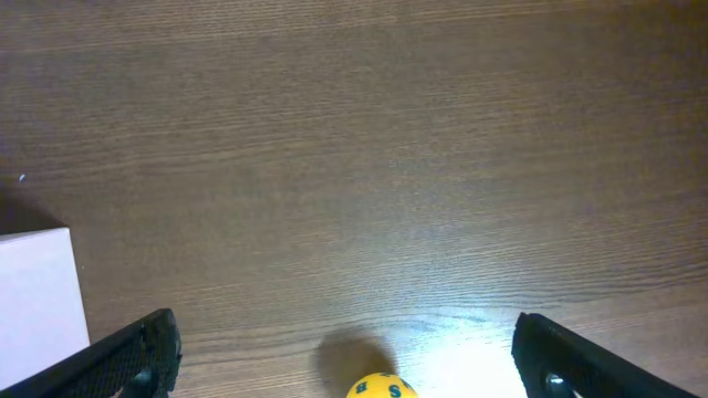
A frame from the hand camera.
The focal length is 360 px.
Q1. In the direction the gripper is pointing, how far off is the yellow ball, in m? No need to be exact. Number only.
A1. 0.13

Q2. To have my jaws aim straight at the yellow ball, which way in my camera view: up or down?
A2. down

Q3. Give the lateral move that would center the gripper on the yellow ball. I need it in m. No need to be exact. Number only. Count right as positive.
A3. +0.02

